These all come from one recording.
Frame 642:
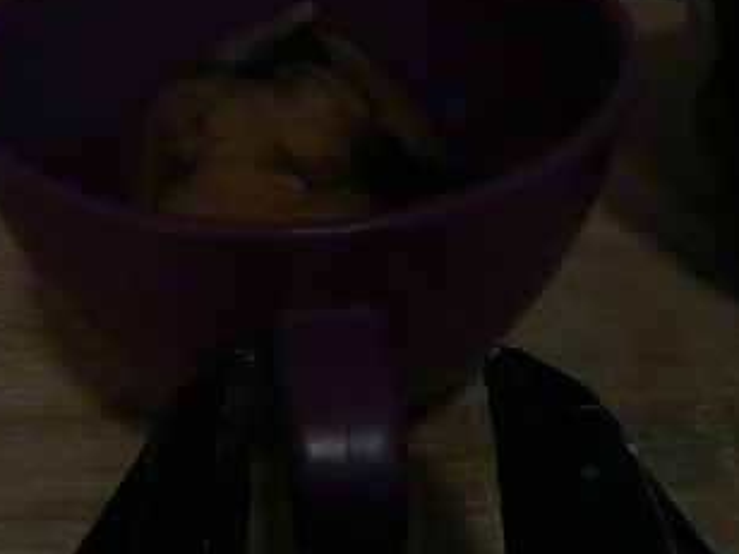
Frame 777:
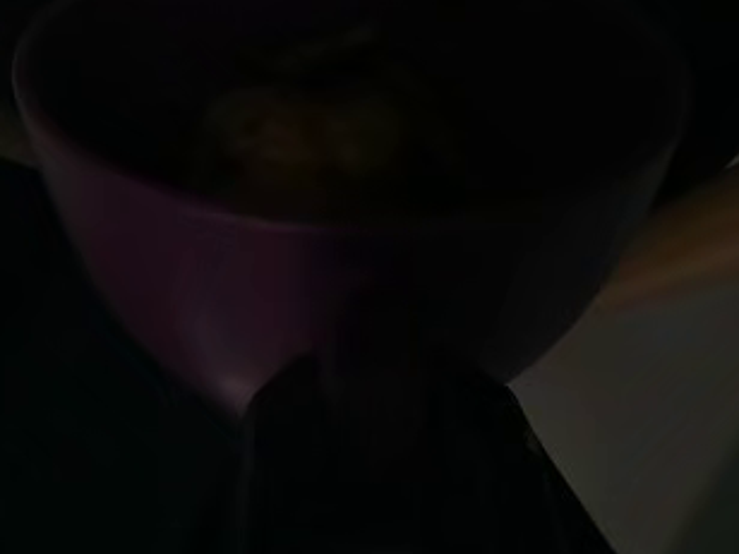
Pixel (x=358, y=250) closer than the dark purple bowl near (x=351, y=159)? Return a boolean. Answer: True
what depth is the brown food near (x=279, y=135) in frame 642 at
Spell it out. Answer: Sixteen centimetres
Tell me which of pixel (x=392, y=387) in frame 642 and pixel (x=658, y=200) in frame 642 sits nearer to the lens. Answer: Pixel (x=392, y=387) in frame 642
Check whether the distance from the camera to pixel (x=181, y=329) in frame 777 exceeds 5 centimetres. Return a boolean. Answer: True
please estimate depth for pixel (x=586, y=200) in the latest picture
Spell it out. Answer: Twelve centimetres
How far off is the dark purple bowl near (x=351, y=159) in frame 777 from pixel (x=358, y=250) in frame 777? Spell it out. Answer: Seven centimetres
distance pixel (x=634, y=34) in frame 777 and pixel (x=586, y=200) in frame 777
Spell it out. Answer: Seven centimetres
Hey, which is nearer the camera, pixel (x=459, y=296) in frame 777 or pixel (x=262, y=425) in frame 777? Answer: Pixel (x=262, y=425) in frame 777
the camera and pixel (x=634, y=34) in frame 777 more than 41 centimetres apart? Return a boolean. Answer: False
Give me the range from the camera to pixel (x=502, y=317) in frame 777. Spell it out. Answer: Twelve centimetres
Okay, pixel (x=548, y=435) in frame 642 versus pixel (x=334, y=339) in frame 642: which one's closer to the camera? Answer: Pixel (x=548, y=435) in frame 642
